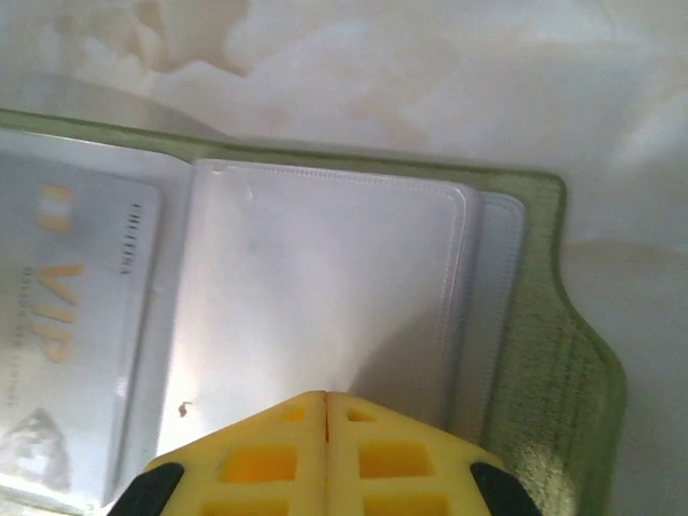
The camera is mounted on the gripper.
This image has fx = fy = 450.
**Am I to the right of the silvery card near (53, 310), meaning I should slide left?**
yes

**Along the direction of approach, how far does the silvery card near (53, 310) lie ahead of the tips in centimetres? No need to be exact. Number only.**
3

